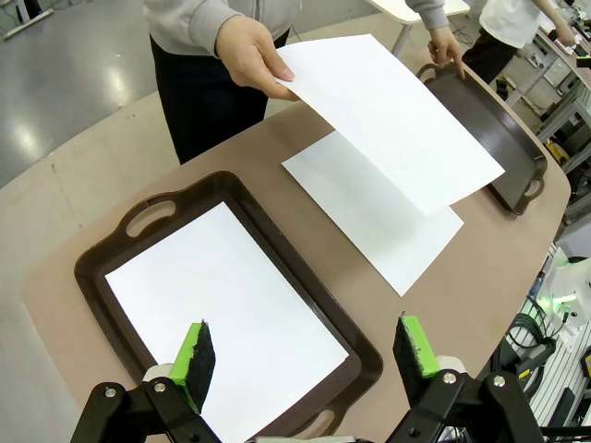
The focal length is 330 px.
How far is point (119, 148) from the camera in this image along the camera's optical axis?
1473 mm

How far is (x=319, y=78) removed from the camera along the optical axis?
392mm

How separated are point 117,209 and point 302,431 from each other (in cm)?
42.5

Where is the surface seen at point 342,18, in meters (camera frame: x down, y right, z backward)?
(-1.637, 0.372, -2.294)

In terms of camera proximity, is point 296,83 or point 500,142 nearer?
point 296,83

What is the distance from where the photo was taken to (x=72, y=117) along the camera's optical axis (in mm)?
1493

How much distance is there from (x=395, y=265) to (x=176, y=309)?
34.4 centimetres

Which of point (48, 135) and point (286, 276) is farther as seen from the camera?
point (48, 135)

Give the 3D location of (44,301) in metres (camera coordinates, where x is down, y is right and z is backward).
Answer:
(0.117, -0.378, -0.393)

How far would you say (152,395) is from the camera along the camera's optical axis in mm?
89

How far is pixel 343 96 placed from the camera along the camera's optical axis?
1.272 feet

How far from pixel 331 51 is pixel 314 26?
2.138 metres

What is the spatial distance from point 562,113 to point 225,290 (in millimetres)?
2268

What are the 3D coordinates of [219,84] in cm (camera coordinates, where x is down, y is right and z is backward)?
(-30.8, -16.8, -67.8)

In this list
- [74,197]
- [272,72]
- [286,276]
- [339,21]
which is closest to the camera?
[272,72]

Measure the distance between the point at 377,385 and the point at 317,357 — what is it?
4.09 inches

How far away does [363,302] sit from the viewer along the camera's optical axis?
1.611ft

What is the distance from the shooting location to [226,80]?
67.4 cm

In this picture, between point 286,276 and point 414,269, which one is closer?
point 286,276

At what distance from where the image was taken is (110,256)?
435 mm

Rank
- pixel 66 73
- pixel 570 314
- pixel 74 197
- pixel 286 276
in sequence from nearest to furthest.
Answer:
pixel 286 276
pixel 570 314
pixel 74 197
pixel 66 73

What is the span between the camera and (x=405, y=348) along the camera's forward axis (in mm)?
120

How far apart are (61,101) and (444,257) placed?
205.3 cm
